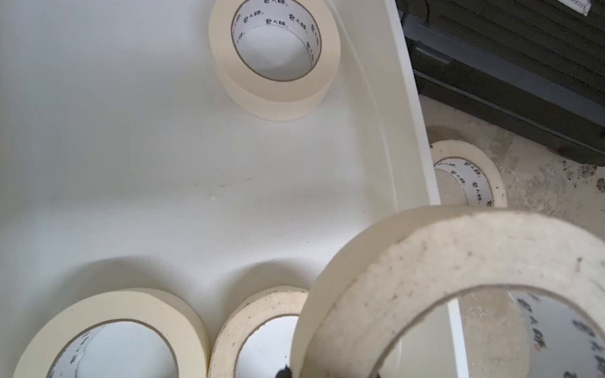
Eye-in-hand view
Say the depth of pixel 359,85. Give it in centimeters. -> 30.6
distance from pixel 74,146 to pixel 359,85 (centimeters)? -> 25.4
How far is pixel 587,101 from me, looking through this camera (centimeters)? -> 29.0
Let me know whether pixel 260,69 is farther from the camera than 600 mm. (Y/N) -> N
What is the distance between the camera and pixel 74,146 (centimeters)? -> 27.5
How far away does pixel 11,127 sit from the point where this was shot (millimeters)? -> 265
